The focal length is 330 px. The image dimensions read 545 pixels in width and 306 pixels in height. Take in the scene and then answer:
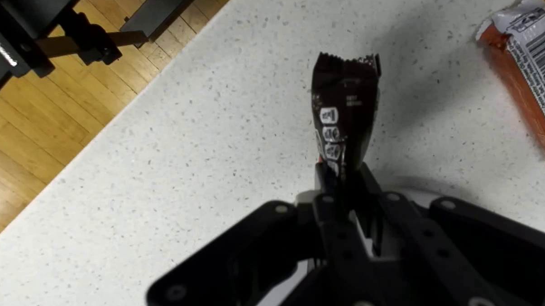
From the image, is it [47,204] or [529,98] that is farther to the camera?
[47,204]

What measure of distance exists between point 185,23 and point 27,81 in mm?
573

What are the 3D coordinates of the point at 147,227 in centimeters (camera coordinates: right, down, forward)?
(-10.5, 6.3, 28.3)

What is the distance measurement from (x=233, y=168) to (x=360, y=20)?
0.461 feet

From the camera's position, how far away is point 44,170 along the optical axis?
49.52 inches

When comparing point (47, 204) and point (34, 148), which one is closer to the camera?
point (47, 204)

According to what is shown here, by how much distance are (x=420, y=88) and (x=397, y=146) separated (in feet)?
0.151

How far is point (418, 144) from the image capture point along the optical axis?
0.812 ft

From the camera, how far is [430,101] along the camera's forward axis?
0.767 ft

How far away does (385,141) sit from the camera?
247mm

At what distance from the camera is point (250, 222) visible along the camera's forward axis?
0.114 meters

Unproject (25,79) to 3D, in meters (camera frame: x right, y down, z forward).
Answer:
(-0.819, -0.245, 1.119)

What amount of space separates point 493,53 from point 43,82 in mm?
1297

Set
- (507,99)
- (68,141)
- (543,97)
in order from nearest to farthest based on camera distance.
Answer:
(543,97) → (507,99) → (68,141)

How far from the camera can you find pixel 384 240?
0.394 feet

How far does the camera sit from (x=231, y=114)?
241mm

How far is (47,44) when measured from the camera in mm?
302

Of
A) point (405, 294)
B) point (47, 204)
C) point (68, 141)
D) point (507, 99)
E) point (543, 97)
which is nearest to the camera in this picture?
point (405, 294)

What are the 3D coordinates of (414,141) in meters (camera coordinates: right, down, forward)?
(0.107, -0.009, 0.246)

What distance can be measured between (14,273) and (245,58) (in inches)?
11.29

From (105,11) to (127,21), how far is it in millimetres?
100

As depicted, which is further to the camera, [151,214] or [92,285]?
[92,285]

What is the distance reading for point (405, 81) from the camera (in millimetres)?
229
